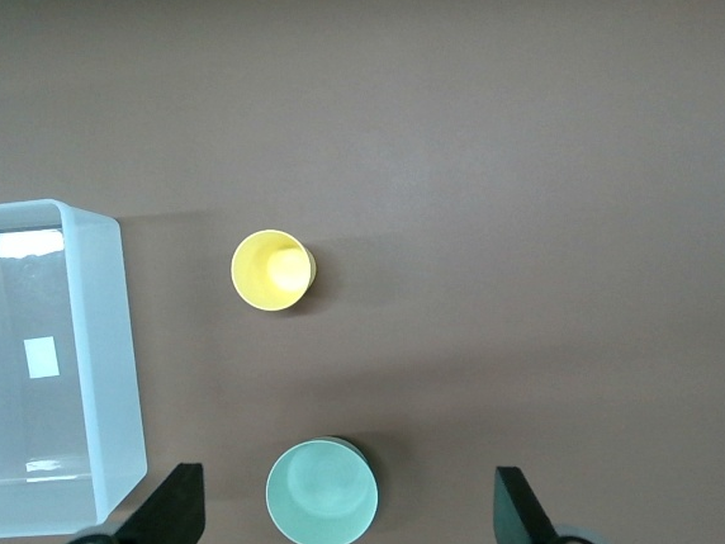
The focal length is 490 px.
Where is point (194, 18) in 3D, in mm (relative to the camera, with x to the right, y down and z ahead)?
(-179, -270, 537)

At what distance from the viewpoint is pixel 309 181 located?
0.539 metres

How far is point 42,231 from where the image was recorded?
56.7cm

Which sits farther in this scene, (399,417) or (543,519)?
(399,417)

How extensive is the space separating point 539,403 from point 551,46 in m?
0.380

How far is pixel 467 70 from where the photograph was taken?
1.685ft

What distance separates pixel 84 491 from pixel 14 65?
1.577 feet

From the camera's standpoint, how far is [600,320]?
1.703 ft

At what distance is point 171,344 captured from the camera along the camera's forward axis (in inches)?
22.29

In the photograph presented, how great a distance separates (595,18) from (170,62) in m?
0.448

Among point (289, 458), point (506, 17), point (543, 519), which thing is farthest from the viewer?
point (289, 458)

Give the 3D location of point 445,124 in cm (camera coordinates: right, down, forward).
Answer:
(8.8, -15.5, 52.0)

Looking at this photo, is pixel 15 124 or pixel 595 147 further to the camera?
pixel 15 124

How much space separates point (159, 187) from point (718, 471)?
2.284ft

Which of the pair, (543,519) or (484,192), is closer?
(543,519)

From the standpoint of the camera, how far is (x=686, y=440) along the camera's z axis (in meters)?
0.519

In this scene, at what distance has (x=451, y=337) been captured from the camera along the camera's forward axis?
1.760 ft

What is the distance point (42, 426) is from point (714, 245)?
0.783 meters

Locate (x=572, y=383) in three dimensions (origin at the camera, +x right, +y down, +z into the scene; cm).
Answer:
(23.1, 12.3, 52.6)

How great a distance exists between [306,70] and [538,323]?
0.369 m

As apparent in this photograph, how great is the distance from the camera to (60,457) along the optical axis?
0.585 metres

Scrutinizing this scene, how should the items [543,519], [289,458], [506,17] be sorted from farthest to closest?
[289,458]
[506,17]
[543,519]

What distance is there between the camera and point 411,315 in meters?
0.539
